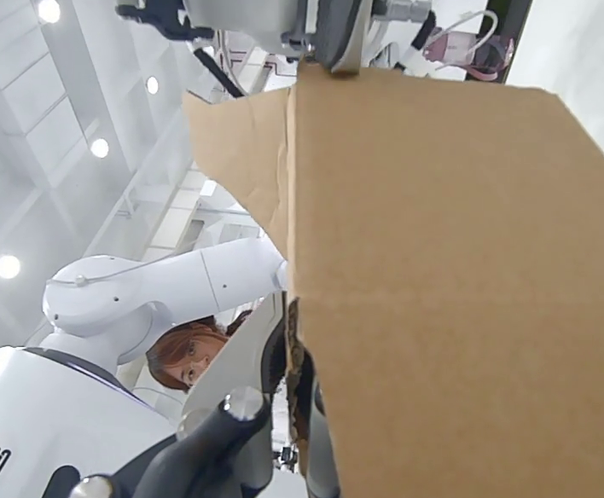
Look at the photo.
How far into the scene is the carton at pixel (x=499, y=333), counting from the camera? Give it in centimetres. 6.5cm
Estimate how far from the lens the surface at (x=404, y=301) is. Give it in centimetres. 6.8cm
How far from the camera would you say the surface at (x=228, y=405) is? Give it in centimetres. 8.0cm
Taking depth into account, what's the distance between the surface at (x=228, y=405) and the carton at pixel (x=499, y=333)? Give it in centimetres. 5.3cm
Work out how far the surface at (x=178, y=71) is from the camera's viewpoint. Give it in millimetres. 6088mm
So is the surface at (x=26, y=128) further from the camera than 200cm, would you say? yep
